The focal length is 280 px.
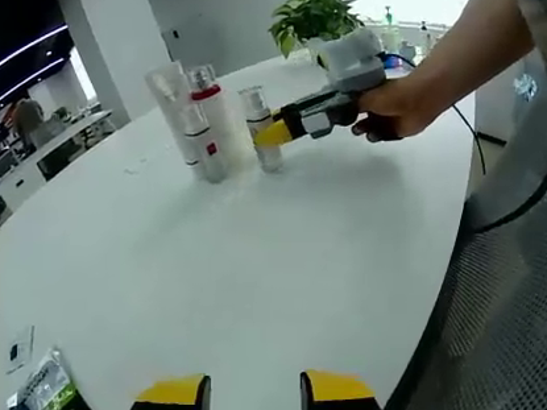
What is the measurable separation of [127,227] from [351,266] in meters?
0.316

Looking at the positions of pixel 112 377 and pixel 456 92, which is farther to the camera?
pixel 456 92

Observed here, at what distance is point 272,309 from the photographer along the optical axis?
21.7cm

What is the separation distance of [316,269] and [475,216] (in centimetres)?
18.7

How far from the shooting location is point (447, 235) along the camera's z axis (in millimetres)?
237

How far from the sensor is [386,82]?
301 millimetres

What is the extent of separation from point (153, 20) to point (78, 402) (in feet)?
10.303

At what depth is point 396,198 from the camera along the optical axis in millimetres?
296

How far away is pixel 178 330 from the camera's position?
21.5cm

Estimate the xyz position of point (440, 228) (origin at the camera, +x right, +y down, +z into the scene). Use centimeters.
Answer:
(17.0, 1.8, 24.5)

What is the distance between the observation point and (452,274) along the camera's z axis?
8.13 inches

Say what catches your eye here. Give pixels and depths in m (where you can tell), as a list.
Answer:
- small clear-capped white bottle (260, 125)
- white oval tabletop (211, 270): 0.265 m

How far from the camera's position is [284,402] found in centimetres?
15.2

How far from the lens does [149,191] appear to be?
44.2 centimetres

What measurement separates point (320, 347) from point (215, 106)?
33.4cm

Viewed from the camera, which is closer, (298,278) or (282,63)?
(298,278)

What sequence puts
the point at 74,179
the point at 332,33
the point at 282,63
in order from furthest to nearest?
the point at 282,63
the point at 332,33
the point at 74,179

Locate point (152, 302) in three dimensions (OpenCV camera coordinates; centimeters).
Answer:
(-12.1, 9.5, 24.7)
